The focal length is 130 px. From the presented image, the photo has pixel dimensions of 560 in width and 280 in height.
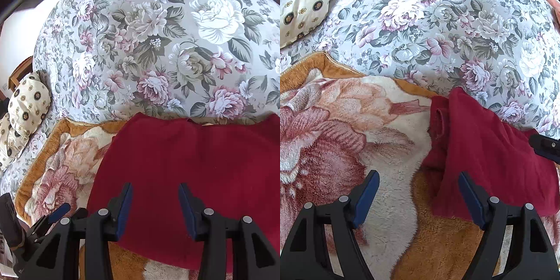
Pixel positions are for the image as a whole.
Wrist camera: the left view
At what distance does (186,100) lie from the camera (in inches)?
9.96

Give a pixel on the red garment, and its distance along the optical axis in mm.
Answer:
(199, 176), 174 mm

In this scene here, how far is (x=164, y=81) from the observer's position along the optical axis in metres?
0.250

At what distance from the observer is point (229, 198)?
0.436ft

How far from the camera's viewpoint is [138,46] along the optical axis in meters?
0.244

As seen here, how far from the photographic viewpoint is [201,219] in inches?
2.54

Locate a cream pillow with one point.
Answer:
(25, 107)

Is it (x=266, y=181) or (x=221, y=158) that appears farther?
(x=221, y=158)

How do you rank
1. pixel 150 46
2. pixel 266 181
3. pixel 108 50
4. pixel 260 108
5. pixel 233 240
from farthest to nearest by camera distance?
pixel 108 50 → pixel 150 46 → pixel 260 108 → pixel 266 181 → pixel 233 240

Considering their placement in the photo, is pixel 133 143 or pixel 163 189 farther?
pixel 133 143

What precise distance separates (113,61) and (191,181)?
31.9 cm

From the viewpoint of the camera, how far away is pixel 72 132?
51.9cm

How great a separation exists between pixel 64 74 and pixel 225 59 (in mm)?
510

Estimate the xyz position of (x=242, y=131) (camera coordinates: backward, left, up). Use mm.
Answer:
(-190, -186, 20)

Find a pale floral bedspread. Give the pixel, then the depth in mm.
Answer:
[173,53], 213 mm

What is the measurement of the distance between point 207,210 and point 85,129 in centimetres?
48.2

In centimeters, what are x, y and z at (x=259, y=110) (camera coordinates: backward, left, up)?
(-17.4, -22.4, 6.6)

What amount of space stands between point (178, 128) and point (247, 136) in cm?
13.1

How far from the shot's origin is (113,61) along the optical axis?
29.1cm

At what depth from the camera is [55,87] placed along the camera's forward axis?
1.491ft
